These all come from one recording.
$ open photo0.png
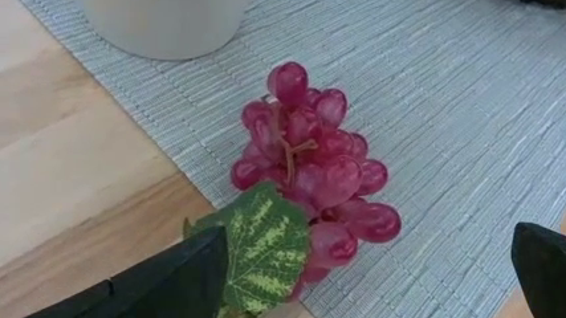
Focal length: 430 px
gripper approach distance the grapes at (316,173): 6.9 centimeters
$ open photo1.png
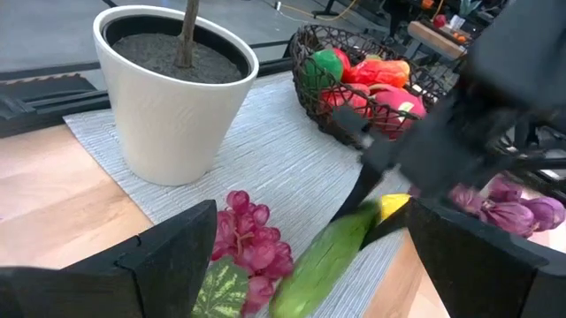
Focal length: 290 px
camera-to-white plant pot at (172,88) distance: 20.7 centimeters
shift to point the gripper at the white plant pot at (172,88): 9.2 centimeters left / 3.5 centimeters up
